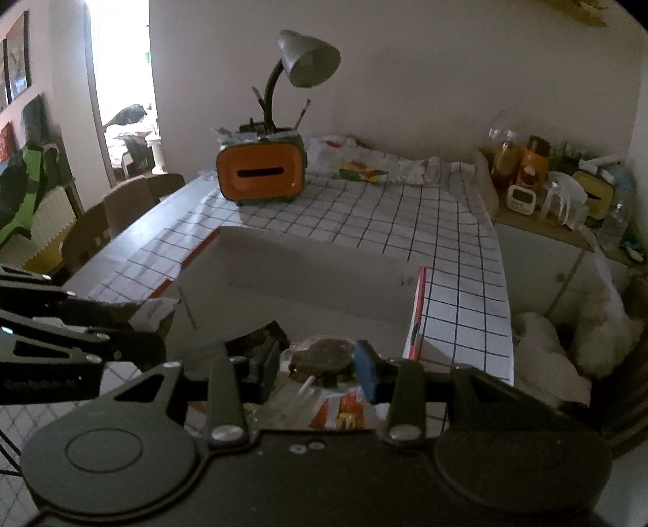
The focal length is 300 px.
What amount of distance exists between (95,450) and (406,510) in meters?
0.059

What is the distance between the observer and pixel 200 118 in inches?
39.78

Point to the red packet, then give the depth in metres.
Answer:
[343,409], 0.255 metres

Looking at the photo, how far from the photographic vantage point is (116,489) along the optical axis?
0.108 ft

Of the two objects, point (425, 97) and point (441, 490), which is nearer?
point (441, 490)

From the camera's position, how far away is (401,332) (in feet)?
1.244

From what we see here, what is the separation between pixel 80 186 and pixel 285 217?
74.52 inches

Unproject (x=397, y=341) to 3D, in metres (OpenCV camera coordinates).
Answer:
(0.101, 0.083, 0.370)

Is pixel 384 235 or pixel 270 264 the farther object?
pixel 384 235

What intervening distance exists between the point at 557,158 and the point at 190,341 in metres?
1.001

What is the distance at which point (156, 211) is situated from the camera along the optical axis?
65.0 cm

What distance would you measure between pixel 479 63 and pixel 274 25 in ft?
2.120

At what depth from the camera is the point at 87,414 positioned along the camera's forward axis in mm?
50

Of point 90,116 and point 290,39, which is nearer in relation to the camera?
point 290,39

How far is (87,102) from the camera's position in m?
1.353

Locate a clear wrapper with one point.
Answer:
(324,355)

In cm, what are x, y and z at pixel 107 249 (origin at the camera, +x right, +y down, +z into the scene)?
(-45.3, -5.6, 53.5)

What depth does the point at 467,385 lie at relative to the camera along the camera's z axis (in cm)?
7.4

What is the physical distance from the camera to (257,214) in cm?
62.2
